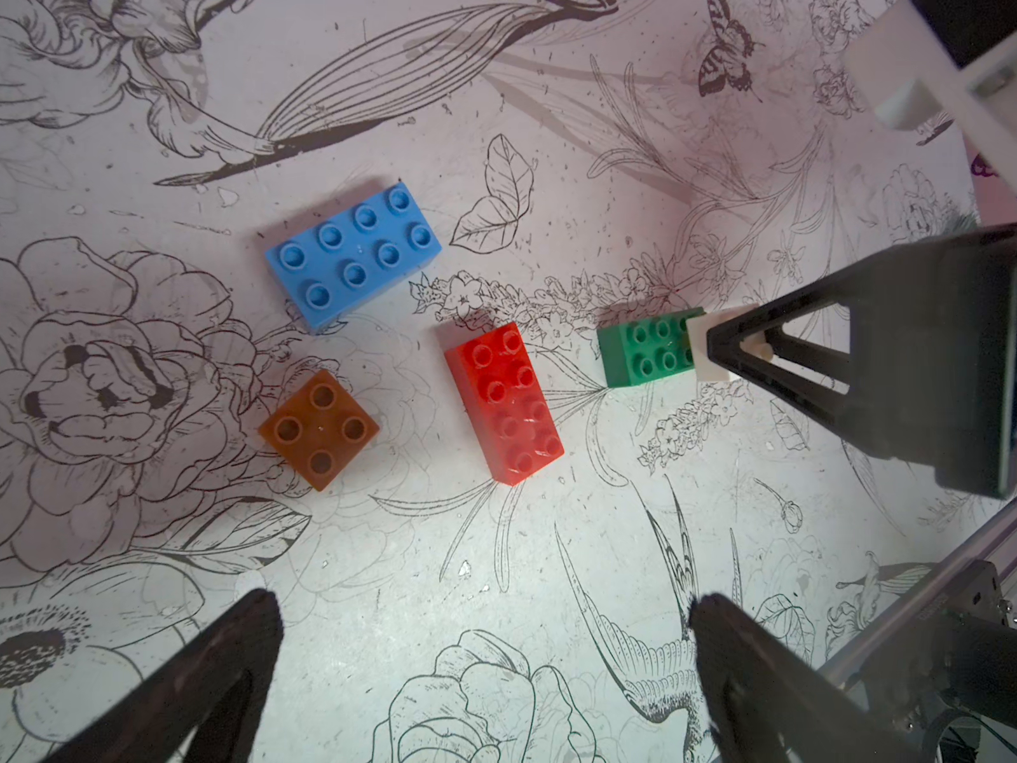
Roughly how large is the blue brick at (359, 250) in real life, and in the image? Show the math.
Real span ≈ 6.3 cm
Edges: (288, 293), (422, 213)
Span in pixels = √((422 - 288)² + (293 - 213)²) = 156 px
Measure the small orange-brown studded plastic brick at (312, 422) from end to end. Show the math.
Real span ≈ 3.1 cm
Edges: (290, 398), (349, 461)
Span in pixels = √((349 - 290)² + (461 - 398)²) = 86 px
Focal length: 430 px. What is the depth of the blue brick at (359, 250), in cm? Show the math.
Distance from the camera = focal length · real span / span in pixels = 430 · 6.3 / 156 = 17.4 cm
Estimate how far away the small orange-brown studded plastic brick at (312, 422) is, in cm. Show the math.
Distance from the camera = focal length · real span / span in pixels = 430 · 3.1 / 86 = 15.5 cm
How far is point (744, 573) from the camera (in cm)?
27.0
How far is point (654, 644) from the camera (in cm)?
23.8
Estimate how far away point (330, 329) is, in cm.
18.5
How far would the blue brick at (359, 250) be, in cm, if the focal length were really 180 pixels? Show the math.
Distance from the camera = focal length · real span / span in pixels = 180 · 6.3 / 156 = 7.3 cm
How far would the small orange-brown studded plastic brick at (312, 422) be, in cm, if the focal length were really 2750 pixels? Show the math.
Distance from the camera = focal length · real span / span in pixels = 2750 · 3.1 / 86 = 99.1 cm
